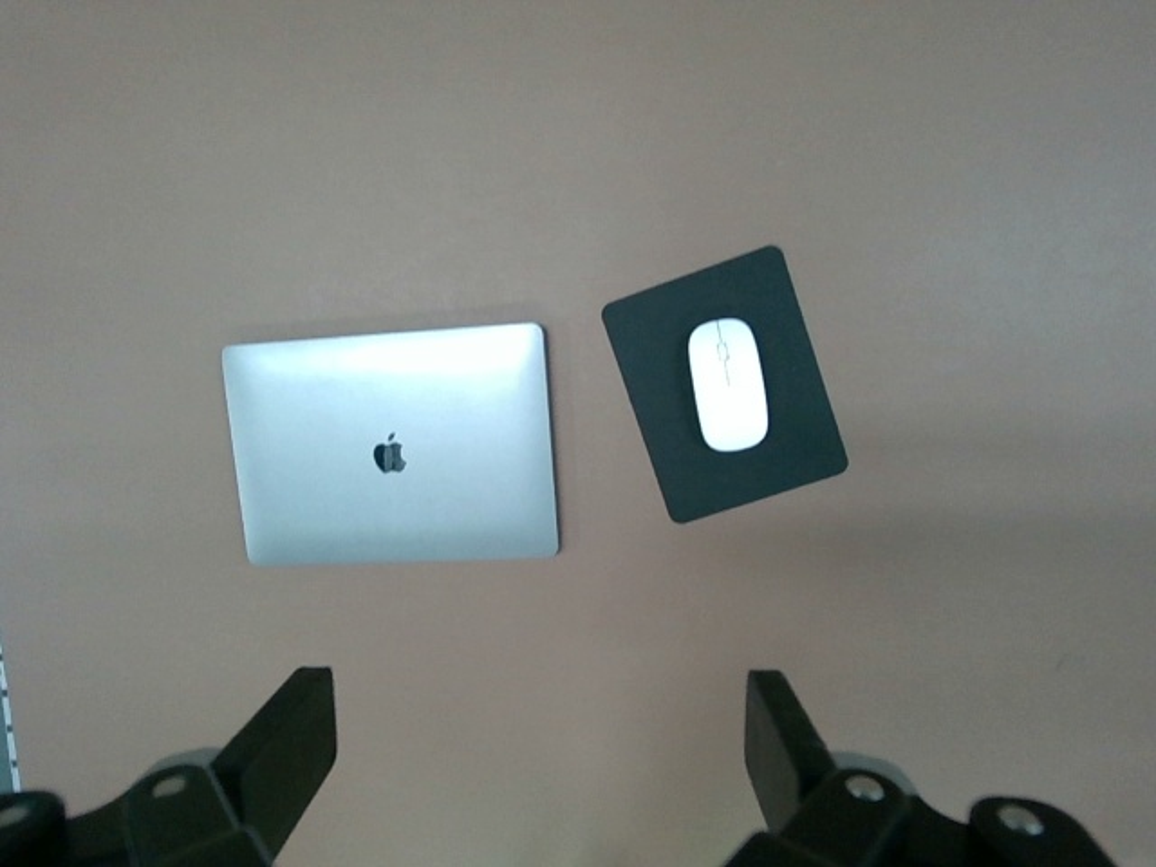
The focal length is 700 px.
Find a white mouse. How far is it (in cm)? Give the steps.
Pixel: (719, 347)
Opposite edges: (717, 321), (739, 451)
Span in the image = √((739 - 717)² + (451 - 321)²) = 132 px
Real span ≈ 11.2 cm
Depth = focal length × real span / span in the image = 700 × 11.2 / 132 = 59.4 cm
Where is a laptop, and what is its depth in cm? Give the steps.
Pixel: (387, 447)
Opposite edges: (234, 460), (550, 439)
Span in the image = √((550 - 234)² + (460 - 439)²) = 317 px
Real span ≈ 30.4 cm
Depth = focal length × real span / span in the image = 700 × 30.4 / 317 = 67.1 cm
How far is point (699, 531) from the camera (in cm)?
63.8
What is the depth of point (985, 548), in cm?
61.5
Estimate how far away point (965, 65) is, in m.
0.566
